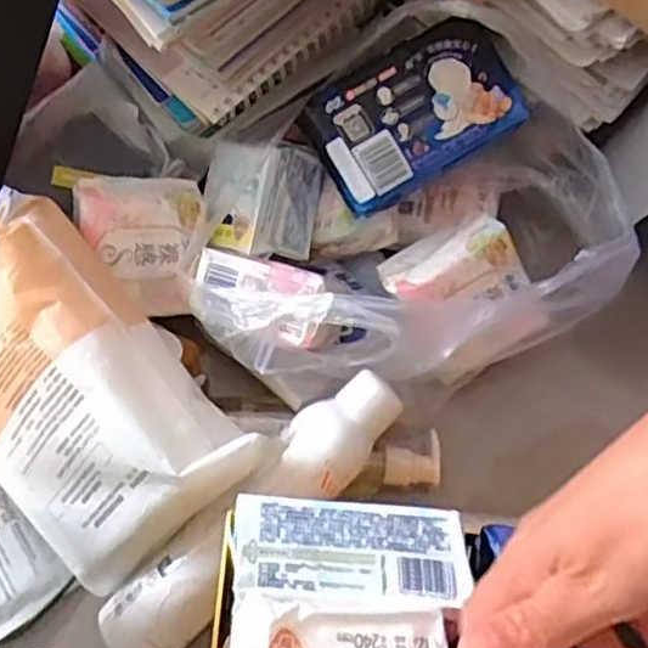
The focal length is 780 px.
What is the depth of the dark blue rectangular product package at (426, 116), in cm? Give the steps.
Opposite edges: (322, 164), (501, 57)
True size: about 16.2 cm
Size in the image = sqrt((501 - 322)^2 + (164 - 57)^2) = 209 px
Distance = focal length * true size / size in the image = 780 * 16.2 / 209 = 60.5 cm
